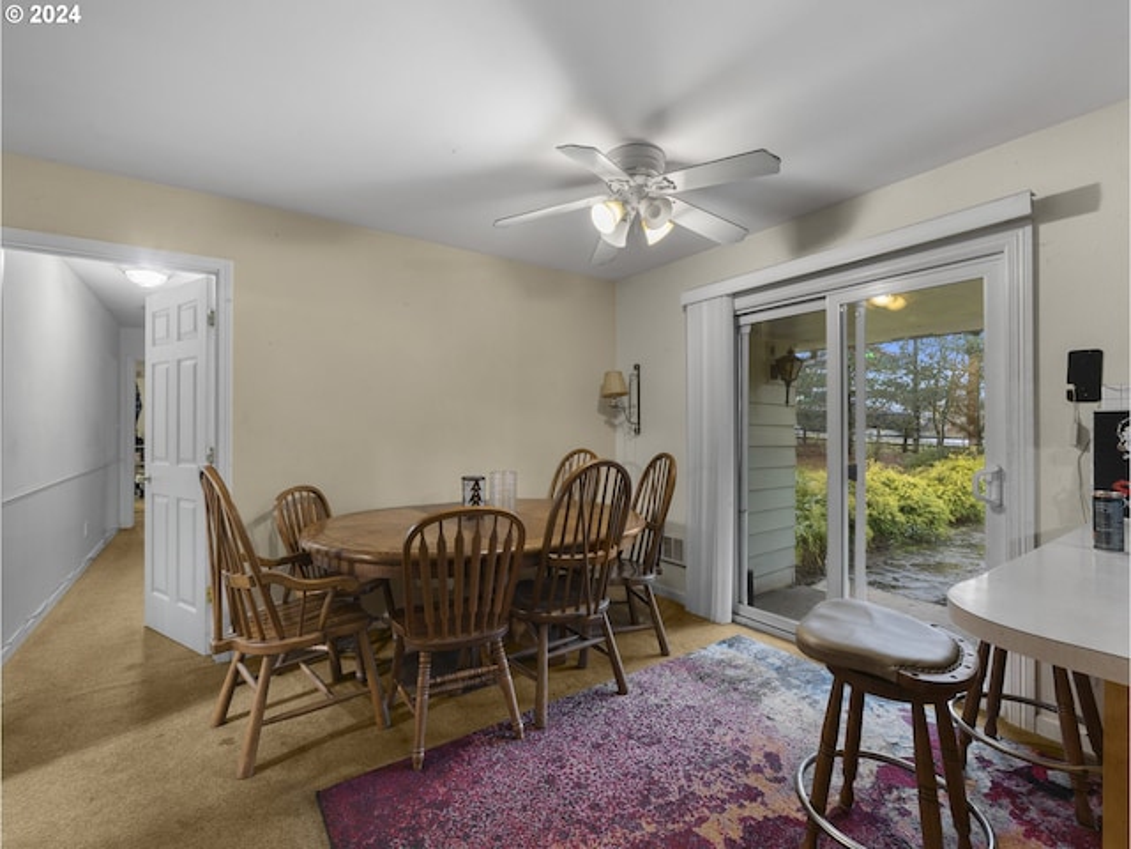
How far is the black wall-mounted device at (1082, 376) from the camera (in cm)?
196.6
